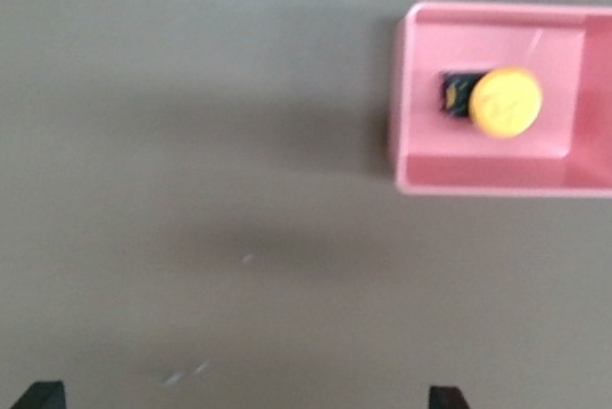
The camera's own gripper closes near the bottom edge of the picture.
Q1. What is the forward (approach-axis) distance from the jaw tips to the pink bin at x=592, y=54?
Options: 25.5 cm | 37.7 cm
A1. 25.5 cm

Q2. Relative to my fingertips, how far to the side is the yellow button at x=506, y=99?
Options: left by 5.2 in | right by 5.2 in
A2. right by 5.2 in

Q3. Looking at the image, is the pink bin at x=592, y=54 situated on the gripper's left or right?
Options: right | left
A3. right

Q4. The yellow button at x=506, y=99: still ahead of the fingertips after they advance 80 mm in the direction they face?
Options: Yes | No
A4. Yes

